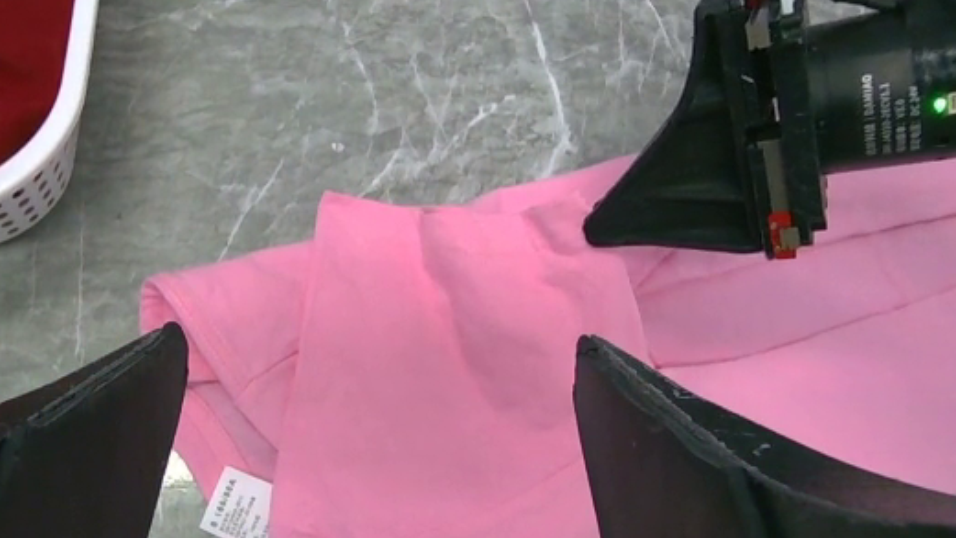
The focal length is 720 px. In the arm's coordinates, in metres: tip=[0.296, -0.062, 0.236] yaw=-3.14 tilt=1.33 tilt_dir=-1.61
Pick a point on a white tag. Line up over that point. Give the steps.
White tag: pixel (235, 516)
Spot straight below the gripper: (306, 489)
Error right in the image ≈ -0.032 m
Error up in the image ≈ -0.013 m
Image right, in the arm's axes = (cos(yaw), sin(yaw)) = (cos(-3.14), sin(-3.14)) = (-1.000, -0.002)
Image up, in the arm's axes = (-sin(yaw), cos(yaw)) = (0.002, -1.000)
Move = error right × image right + error up × image up = -0.032 × (-1.000, -0.002) + (-0.013) × (0.002, -1.000) = (0.032, 0.013) m
Goal = tip + move = (0.296, -0.062) + (0.032, 0.013) = (0.328, -0.049) m
Length of the move = √(0.032² + 0.013²) = 0.035 m
Lined up already (within 0.02 m)? 0.035 ≥ 0.02, so no
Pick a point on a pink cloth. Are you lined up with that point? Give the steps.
Pink cloth: pixel (382, 364)
Spot straight below the gripper: (306, 489)
Error right in the image ≈ 0.034 m
Error up in the image ≈ 0.063 m
Image right, in the arm's axes = (cos(yaw), sin(yaw)) = (cos(-3.14), sin(-3.14)) = (-1.000, -0.002)
Image up, in the arm's axes = (-sin(yaw), cos(yaw)) = (0.002, -1.000)
Move = error right × image right + error up × image up = 0.034 × (-1.000, -0.002) + 0.063 × (0.002, -1.000) = (-0.034, -0.063) m
Goal = tip + move = (0.296, -0.062) + (-0.034, -0.063) = (0.262, -0.125) m
Length of the move = √((-0.034)² + (-0.063)²) = 0.072 m
Lined up (within 0.02 m)? 0.072 ≥ 0.02, so no
